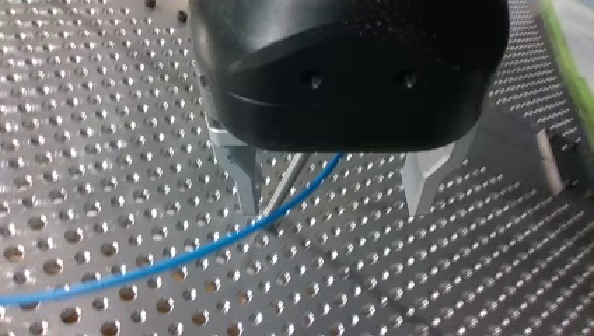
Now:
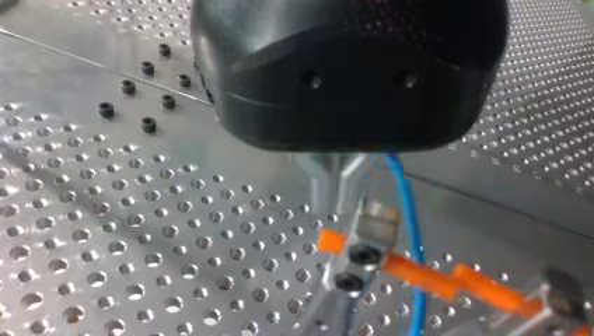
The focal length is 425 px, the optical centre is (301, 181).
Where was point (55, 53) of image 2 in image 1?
out of view
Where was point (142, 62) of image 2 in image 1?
out of view
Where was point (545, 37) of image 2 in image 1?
out of view
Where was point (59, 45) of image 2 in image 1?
out of view
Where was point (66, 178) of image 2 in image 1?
[127, 45]
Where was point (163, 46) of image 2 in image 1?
out of view
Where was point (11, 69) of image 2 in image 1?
out of view
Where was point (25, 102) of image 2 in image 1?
out of view
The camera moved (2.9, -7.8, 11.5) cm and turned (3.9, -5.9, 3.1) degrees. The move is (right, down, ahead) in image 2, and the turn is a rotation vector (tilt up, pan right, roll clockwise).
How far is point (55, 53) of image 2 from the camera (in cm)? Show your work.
Match in image 1: out of view, so can't triangulate
Estimated depth: about 32.3 cm
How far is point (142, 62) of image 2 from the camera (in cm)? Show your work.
Match in image 1: out of view, so can't triangulate
Estimated depth: about 34.2 cm
